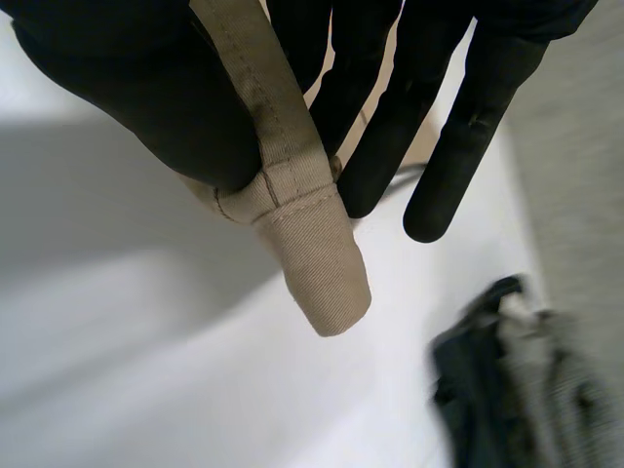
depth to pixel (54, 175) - 17.9 cm
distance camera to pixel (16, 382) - 16.0 cm
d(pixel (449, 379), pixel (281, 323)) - 20.3 cm
